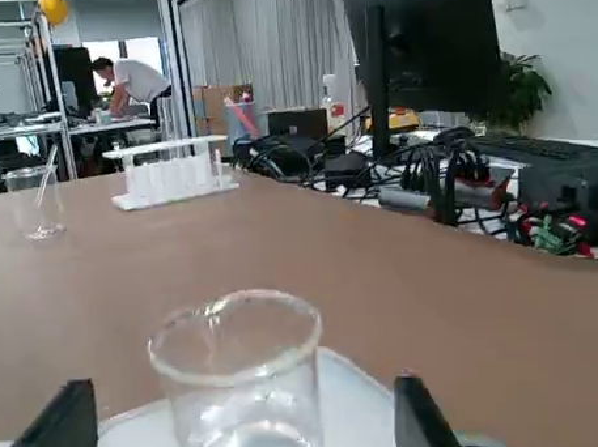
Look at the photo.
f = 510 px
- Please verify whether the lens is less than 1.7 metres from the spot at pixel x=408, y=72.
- Yes
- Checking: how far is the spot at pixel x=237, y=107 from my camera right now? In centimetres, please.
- Approx. 126.5 centimetres
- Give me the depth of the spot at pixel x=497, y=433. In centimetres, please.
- Approx. 27.0 centimetres
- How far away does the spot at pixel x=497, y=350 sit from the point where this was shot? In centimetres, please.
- Approx. 34.4 centimetres
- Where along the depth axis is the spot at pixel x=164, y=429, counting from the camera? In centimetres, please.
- Approx. 23.5 centimetres
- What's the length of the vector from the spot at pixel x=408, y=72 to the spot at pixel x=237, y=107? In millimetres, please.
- Approx. 427 millimetres
